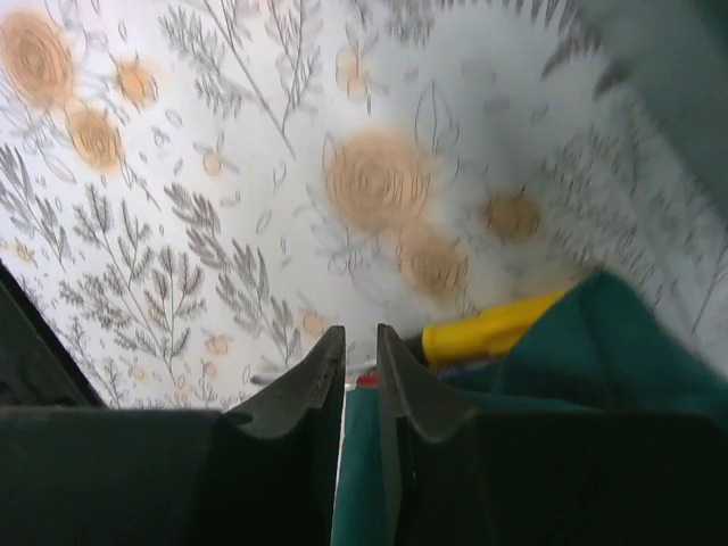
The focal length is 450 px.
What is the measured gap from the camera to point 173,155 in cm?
20.7

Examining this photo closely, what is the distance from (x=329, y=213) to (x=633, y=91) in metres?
0.121

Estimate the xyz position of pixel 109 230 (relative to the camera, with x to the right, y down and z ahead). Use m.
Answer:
(-0.135, -0.025, 0.235)

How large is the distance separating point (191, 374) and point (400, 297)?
139 millimetres

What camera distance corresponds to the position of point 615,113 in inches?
6.00

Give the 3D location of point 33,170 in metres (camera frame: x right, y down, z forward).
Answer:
(-0.175, -0.057, 0.233)

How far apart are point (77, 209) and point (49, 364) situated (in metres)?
0.126

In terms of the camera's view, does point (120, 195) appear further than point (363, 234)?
Yes

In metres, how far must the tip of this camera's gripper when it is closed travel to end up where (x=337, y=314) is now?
0.068

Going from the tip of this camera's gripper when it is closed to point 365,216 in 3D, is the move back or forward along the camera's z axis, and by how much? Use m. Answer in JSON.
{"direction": "forward", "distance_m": 0.044}

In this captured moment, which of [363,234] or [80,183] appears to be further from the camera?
[80,183]

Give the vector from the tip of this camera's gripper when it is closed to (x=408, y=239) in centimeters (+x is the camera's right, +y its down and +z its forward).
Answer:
(2.0, -3.6, 4.2)

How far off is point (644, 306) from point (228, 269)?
0.186 meters

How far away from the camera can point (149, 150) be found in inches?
8.24

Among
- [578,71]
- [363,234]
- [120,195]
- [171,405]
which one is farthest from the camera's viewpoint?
[171,405]

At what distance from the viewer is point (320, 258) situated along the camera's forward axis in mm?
207

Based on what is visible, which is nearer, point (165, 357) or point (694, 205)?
point (694, 205)

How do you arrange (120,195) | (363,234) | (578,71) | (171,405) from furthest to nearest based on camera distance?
1. (171,405)
2. (120,195)
3. (363,234)
4. (578,71)

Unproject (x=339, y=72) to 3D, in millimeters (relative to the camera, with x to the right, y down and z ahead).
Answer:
(-10, -80, 172)

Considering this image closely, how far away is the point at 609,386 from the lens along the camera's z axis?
175 mm

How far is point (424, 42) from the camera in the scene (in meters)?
0.160

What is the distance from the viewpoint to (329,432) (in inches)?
3.48

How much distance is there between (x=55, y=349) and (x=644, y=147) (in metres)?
0.340

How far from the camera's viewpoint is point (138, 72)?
19.5cm

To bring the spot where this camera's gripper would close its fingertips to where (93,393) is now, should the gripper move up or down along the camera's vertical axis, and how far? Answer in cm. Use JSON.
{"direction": "down", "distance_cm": 5.7}

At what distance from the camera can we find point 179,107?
0.644 feet

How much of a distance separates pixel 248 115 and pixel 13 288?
0.204 m
